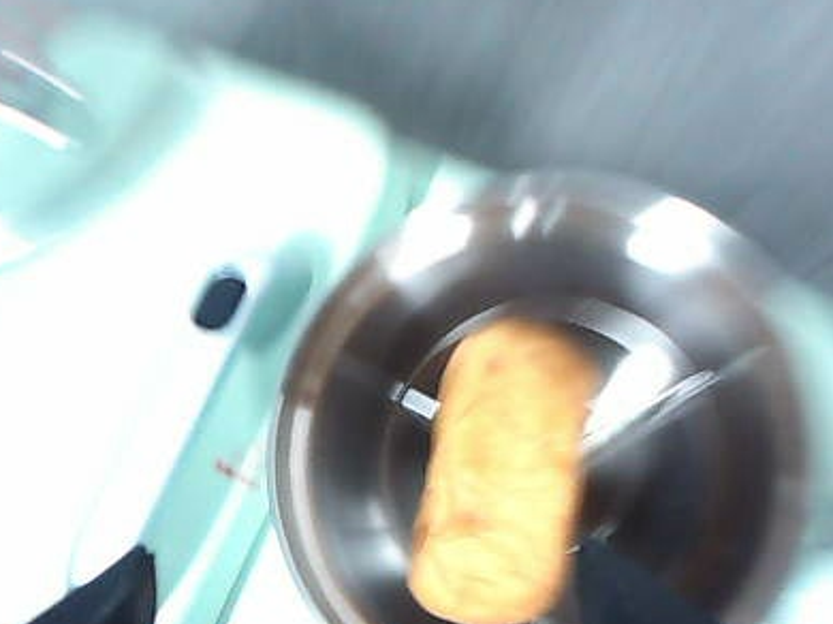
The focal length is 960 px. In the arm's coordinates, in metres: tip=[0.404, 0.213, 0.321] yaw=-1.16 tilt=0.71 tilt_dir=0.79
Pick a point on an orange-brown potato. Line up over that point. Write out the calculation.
Orange-brown potato: pixel (503, 481)
Going straight down, the gripper lands at: (532, 603)
Error right in the image ≈ -0.006 m
Error up in the image ≈ 0.032 m
Image right, in the arm's axes = (cos(yaw), sin(yaw)) = (cos(-1.16), sin(-1.16)) = (0.399, -0.917)
Image up, in the arm's axes = (-sin(yaw), cos(yaw)) = (0.917, 0.399)
Move = error right * image right + error up * image up = -0.006 * (0.399, -0.917) + 0.032 * (0.917, 0.399) = (0.027, 0.018) m
Goal = tip + move = (0.404, 0.213) + (0.027, 0.018) = (0.431, 0.231) m
Length of the move = sqrt(0.027^2 + 0.018^2) = 0.032 m
Already lined up (within 0.02 m)? 0.032 >= 0.02, so no
